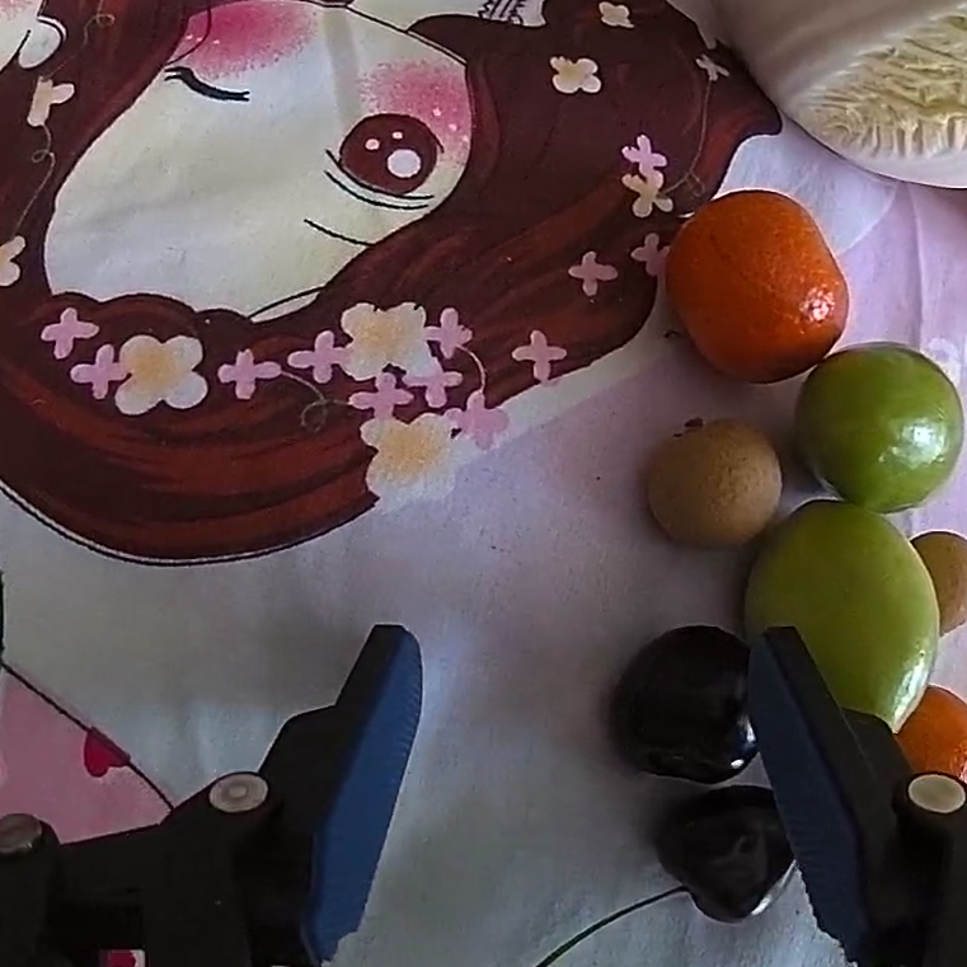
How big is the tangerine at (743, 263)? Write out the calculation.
Actual span ≈ 3.8 cm
Edges: (710, 202), (802, 370)
Apparent span = √((802 − 710)² + (370 − 202)²) = 192 px
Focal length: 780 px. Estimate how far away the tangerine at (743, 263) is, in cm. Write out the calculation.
Depth = focal length × actual span / apparent span = 780 × 3.8 / 192 = 15.4 cm
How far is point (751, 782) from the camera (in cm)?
14.6
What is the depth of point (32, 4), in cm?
11.8
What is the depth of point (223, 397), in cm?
12.7
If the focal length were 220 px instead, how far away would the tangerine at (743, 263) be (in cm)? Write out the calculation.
Depth = focal length × actual span / apparent span = 220 × 3.8 / 192 = 4.4 cm
